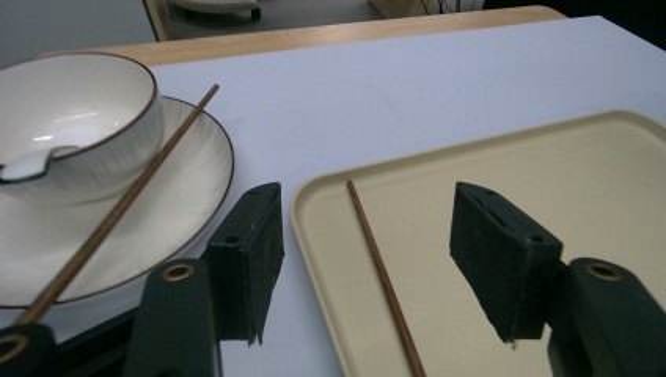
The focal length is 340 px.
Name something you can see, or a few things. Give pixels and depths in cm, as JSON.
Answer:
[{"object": "white spoon", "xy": [27, 165], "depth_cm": 15.3}, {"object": "thin dark-brown wooden chopstick", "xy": [382, 275], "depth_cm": 21.9}]

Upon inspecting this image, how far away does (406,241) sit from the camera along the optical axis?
24.0cm

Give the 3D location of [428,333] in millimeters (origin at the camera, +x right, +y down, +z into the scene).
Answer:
(56, 85, 200)

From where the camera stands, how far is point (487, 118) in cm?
34.2

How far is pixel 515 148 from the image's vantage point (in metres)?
0.311

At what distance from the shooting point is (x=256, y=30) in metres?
1.646

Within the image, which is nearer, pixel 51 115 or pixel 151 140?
pixel 151 140

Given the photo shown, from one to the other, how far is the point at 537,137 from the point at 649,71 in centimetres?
25.0

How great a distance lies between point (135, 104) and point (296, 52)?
20.9cm

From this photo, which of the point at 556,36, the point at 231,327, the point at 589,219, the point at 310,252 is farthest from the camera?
the point at 556,36

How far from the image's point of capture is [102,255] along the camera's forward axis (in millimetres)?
214

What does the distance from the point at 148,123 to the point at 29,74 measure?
0.334 ft

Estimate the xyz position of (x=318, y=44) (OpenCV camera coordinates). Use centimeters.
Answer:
(-1.9, -18.4, 43.5)

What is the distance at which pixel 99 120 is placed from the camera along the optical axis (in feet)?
0.836

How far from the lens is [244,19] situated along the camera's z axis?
1.720m

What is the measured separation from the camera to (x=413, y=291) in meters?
0.216

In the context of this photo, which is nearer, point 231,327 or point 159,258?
point 231,327

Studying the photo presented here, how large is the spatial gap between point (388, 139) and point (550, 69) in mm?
260
